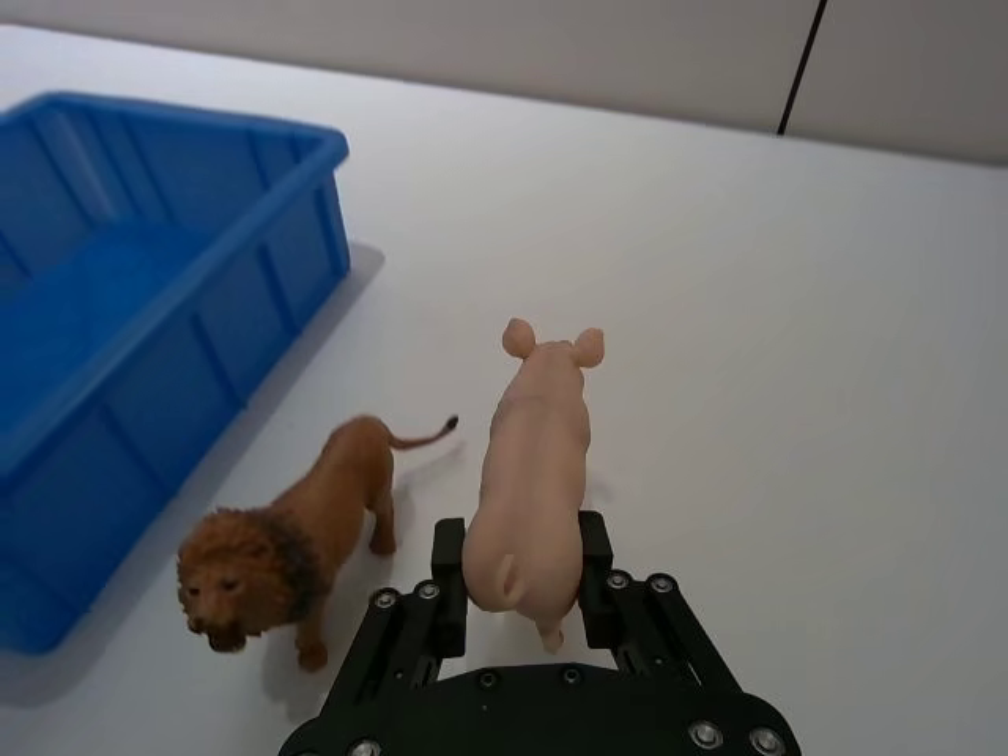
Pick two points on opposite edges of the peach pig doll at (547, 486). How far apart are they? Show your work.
True size ≈ 2.8 cm
Edges: (481, 478), (585, 491)
Size in the image = √((585 - 481)² + (491 - 478)²) = 105 px
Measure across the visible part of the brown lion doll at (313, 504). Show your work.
True size ≈ 7.9 cm
Edges: (224, 651), (368, 416)
Size in the image = √((368 - 224)² + (651 - 416)²) = 276 px
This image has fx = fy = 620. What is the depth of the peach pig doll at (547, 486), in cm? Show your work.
Depth = focal length × true size / size in the image = 620 × 2.8 / 105 = 16.5 cm
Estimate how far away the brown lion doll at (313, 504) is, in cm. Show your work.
Depth = focal length × true size / size in the image = 620 × 7.9 / 276 = 17.7 cm
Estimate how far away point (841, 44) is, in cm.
39.9
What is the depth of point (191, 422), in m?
0.236
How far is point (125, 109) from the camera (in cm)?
31.0
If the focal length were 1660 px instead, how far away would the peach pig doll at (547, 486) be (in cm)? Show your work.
Depth = focal length × true size / size in the image = 1660 × 2.8 / 105 = 44.3 cm
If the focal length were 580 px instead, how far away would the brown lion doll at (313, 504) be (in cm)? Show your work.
Depth = focal length × true size / size in the image = 580 × 7.9 / 276 = 16.6 cm
